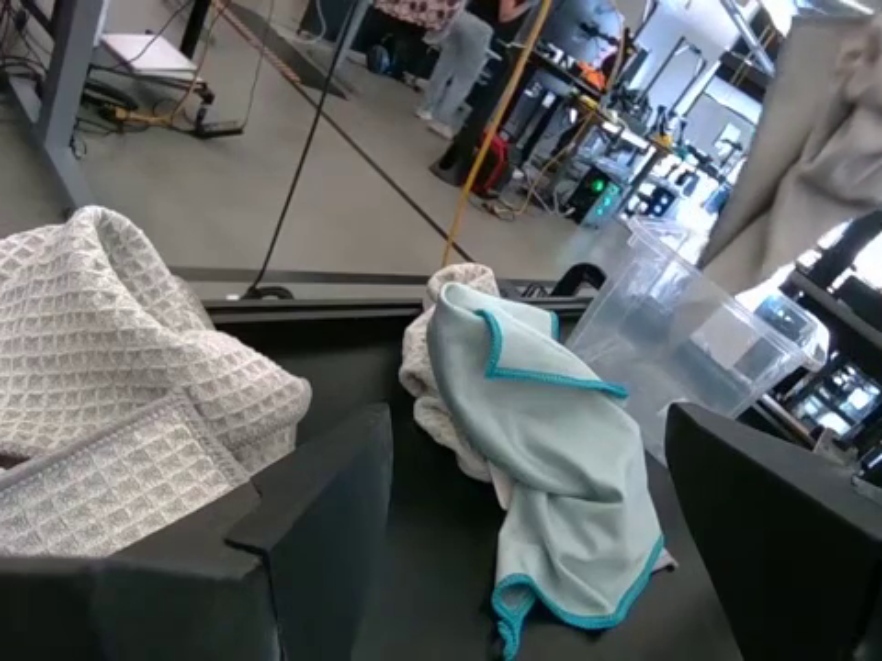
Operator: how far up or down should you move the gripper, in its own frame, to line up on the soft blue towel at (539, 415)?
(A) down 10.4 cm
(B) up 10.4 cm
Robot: A
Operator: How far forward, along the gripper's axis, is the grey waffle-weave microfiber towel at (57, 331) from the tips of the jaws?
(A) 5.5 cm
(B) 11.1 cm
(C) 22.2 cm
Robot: B
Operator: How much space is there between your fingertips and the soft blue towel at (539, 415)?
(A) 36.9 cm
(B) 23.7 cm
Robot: B
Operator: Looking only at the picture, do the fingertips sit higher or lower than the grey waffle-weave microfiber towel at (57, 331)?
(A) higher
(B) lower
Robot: B
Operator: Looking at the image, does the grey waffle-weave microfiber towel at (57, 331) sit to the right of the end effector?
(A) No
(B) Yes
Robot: A
